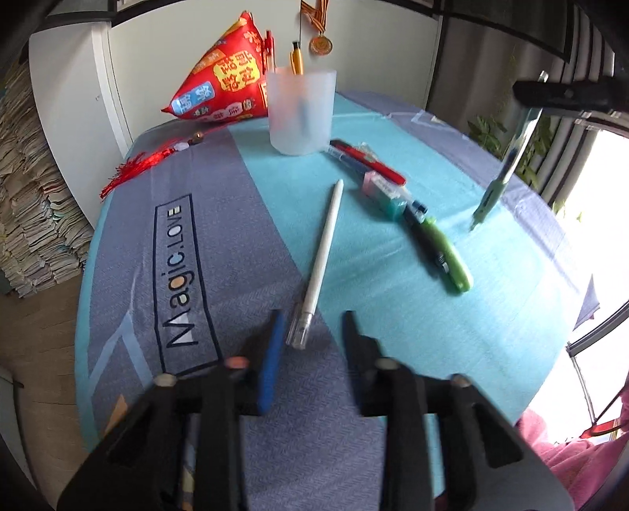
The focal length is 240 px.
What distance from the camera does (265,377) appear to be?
75 mm

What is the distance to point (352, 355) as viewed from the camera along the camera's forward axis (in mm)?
83

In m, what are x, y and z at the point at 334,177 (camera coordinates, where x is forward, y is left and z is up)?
(0.225, -0.018, 0.077)

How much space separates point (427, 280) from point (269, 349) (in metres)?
0.118

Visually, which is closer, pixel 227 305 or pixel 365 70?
pixel 227 305

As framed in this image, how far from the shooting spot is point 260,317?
133 millimetres

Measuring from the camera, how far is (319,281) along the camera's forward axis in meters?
0.147

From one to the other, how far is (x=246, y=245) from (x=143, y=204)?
0.439 feet

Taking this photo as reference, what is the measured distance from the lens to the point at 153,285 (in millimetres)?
140

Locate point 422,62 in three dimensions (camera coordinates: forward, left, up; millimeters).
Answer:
(603, -390, 712)

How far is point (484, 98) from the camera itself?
544 millimetres

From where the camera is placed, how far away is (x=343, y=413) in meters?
0.103

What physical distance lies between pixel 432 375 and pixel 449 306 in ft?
0.164

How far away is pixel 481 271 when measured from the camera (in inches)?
6.34

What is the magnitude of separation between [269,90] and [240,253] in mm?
173

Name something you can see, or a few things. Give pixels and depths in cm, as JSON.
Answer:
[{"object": "pink-and-teal eraser", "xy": [385, 192], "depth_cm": 18.4}, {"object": "frosted pen cup", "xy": [302, 111], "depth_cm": 20.9}, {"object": "white pen", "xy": [323, 251], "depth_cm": 16.2}, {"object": "green marker", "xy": [448, 253], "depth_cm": 15.8}]

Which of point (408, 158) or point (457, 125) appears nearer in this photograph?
point (408, 158)

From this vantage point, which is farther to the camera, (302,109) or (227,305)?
(302,109)
